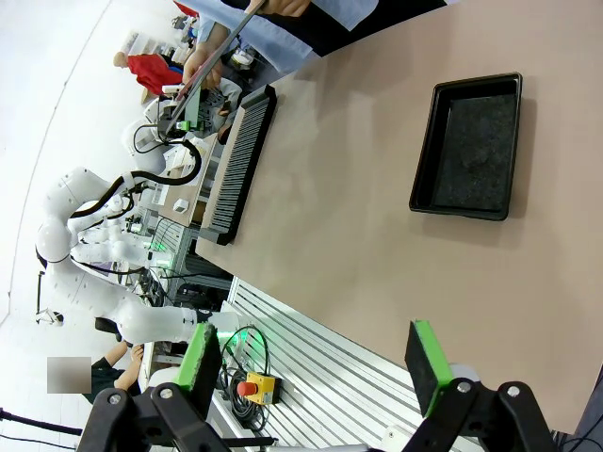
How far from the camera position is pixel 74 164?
12.312ft

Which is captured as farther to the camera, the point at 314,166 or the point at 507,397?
the point at 314,166

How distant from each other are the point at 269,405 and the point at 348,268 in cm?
54.0

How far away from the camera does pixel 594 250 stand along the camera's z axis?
0.794 ft

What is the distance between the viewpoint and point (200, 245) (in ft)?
3.833

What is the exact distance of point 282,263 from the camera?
69.8 cm

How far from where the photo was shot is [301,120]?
0.785 metres

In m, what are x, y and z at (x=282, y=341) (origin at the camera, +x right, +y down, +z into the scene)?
(-0.055, 0.291, 0.878)

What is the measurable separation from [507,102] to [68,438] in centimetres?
485.3

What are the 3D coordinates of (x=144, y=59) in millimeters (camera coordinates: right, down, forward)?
(-1609, -1769, 2871)

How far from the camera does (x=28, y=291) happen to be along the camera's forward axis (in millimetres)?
3515

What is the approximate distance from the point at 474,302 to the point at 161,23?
210.43 inches

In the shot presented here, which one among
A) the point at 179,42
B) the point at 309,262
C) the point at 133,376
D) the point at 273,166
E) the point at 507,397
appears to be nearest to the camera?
the point at 507,397

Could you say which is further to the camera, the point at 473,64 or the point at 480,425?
the point at 473,64

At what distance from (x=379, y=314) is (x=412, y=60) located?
43.0 centimetres

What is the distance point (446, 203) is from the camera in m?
0.397

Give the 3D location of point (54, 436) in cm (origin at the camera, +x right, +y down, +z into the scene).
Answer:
(-304.9, 249.6, 277.6)

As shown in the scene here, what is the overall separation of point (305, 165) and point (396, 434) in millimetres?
563

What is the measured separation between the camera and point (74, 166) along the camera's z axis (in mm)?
3754

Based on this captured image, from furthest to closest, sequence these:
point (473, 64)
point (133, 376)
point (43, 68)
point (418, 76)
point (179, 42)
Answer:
1. point (179, 42)
2. point (43, 68)
3. point (133, 376)
4. point (418, 76)
5. point (473, 64)

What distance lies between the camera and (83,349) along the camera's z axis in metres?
3.961

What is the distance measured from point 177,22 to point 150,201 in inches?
104.90

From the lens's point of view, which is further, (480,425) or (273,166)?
(273,166)
